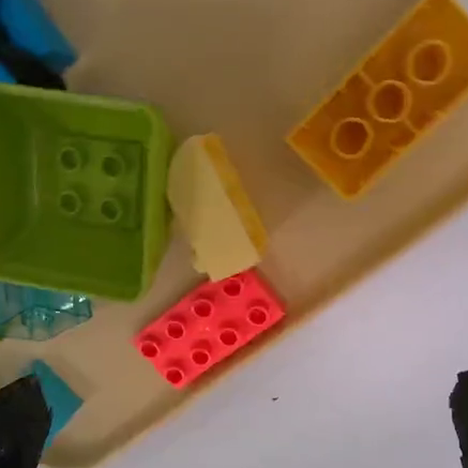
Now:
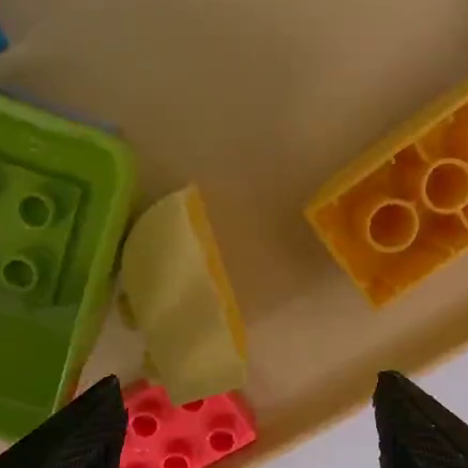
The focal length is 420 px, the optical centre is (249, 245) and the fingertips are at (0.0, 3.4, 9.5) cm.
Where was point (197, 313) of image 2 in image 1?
[221, 218]
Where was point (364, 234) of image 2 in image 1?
[331, 147]
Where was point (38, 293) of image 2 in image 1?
[123, 221]
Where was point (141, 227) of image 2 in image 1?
[175, 163]
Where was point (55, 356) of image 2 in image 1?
[138, 257]
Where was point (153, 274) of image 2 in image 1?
[188, 195]
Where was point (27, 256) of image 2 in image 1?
[113, 197]
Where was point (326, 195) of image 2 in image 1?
[299, 123]
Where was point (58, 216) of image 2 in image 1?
[128, 167]
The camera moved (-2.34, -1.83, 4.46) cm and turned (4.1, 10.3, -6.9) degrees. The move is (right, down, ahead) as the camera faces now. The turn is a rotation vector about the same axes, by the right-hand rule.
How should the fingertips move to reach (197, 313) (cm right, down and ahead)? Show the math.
Same point in image 1: (221, 218)
Lens distortion: small
Without the rotation = (221, 218) rotated by (-4.1, -10.3, 6.9) degrees = (145, 240)
Parallax in y = 240 - 313 = -73 px
Pixels from centre = 240 - 245 = -5 px
Depth = (focal length * move down - pixels from centre * move ahead) / parallax = (420 * (-1.83) - (-5) * 4.46) / (-73) = (-768.6 - (-22.3)) / (-73) = -746.3 / (-73) = 10.2 cm
Right of the camera = (x - centre x) * depth / focal length = (197 - 249) * 10.2 / 420 = -1.3 cm
Down from the camera = (y - centre y) * depth / focal length = (313 - 245) * 10.2 / 420 = 1.7 cm
From the fingertips = (right, down, depth) - fingertips = (-1.3, 1.7, 10.2) - (0.0, 3.4, 9.5) = (-1.3, -1.7, 0.7) cm
Between the fingers? maybe
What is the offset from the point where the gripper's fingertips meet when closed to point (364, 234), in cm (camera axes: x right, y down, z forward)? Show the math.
Same point in image 1: (331, 147)
Lens distortion: small
Without the rotation = (331, 147) rotated by (-4.1, -10.3, 6.9) degrees = (263, 186)
Parallax in x = 263 - 364 = -101 px
Pixels from centre = 263 - 249 = 14 px
Depth = (focal length * move right - pixels from centre * move ahead) / parallax = (420 * (-2.34) - 14 * 4.46) / (-101) = (-982.8 - 62.44) / (-101) = -1045.24 / (-101) = 10.3 cm
Right of the camera = (x - centre x) * depth / focal length = (364 - 249) * 10.3 / 420 = 2.8 cm
Down from the camera = (y - centre y) * depth / focal length = (234 - 245) * 10.3 / 420 = -0.3 cm
From the fingertips = (right, down, depth) - fingertips = (2.8, -0.3, 10.3) - (0.0, 3.4, 9.5) = (2.8, -3.7, 0.8) cm
Between the fingers? no
